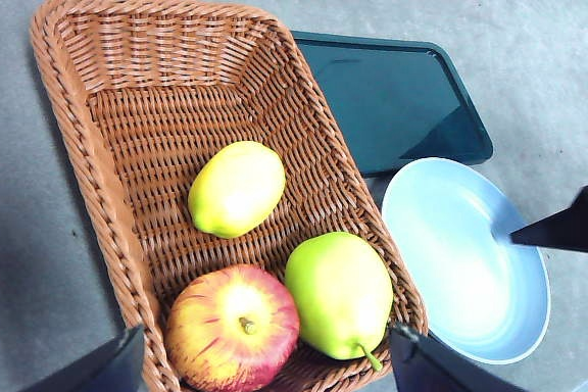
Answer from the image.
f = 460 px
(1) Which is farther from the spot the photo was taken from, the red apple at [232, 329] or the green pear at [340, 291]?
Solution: That's the green pear.
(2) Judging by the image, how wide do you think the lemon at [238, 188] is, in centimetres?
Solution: My estimate is 5.4 centimetres.
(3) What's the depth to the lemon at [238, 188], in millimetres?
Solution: It's roughly 298 millimetres from the lens.
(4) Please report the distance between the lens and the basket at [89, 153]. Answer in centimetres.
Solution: It's 26.1 centimetres away.
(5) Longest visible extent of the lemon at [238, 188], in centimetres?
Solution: It's 7.8 centimetres long.
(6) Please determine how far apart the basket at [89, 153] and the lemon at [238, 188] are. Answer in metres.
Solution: About 0.090 metres, straight-line.
